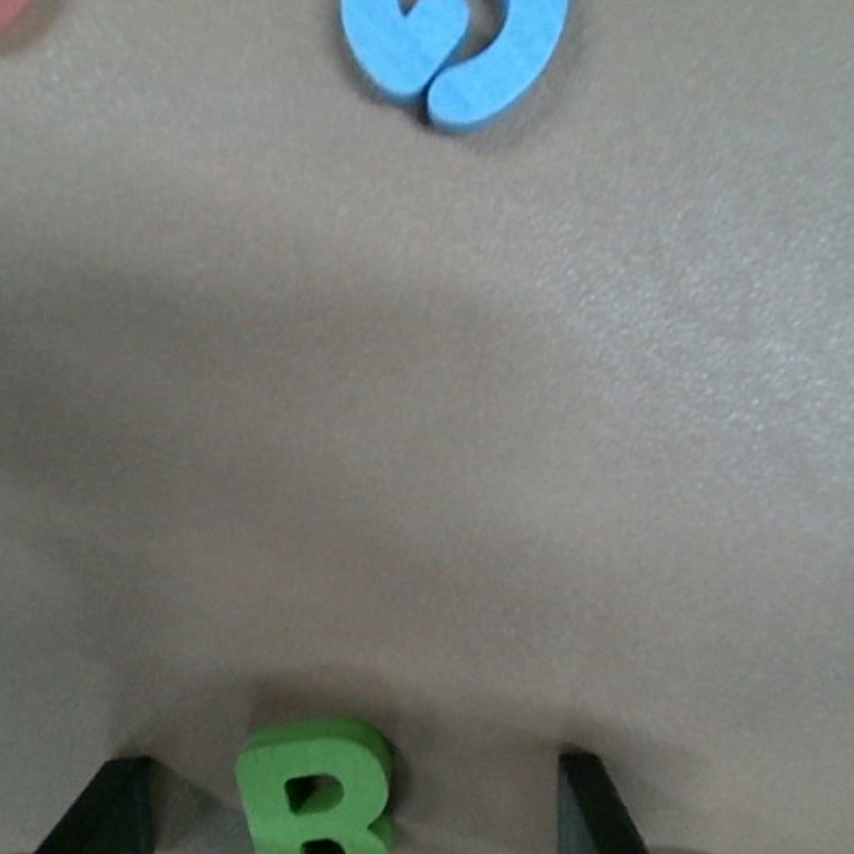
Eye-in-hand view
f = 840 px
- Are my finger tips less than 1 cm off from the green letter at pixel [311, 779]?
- No
